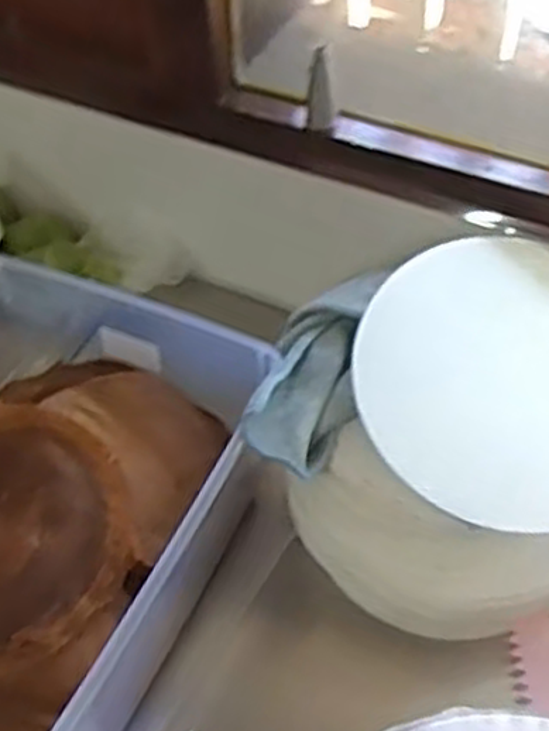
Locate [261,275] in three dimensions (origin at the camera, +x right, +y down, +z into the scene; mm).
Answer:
(-12, -81, 891)

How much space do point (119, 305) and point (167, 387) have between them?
137 millimetres

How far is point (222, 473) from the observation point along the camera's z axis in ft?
2.073

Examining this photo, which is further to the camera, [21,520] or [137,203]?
[137,203]

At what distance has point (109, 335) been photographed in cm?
77.4

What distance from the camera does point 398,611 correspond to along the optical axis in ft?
2.201

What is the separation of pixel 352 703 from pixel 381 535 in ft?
0.662

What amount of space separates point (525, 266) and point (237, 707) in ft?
1.390

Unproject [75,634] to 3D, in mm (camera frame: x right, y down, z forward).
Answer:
(-133, 180, 621)

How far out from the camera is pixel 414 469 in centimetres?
62.3

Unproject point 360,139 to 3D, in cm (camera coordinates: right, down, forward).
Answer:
(6.6, -17.3, 76.0)

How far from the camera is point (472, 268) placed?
2.208 ft

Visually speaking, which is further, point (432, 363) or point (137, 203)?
point (137, 203)

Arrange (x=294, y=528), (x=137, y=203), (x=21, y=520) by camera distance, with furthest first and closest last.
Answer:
1. (x=137, y=203)
2. (x=294, y=528)
3. (x=21, y=520)

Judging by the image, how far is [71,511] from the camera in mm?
625

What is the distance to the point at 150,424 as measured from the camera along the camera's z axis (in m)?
0.742

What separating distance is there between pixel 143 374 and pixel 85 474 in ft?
0.494

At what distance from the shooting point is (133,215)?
88.5 centimetres

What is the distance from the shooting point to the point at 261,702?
2.556ft

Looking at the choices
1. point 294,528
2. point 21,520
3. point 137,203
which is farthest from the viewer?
point 137,203

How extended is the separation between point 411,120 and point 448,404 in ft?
0.808

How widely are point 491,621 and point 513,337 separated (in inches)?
7.83
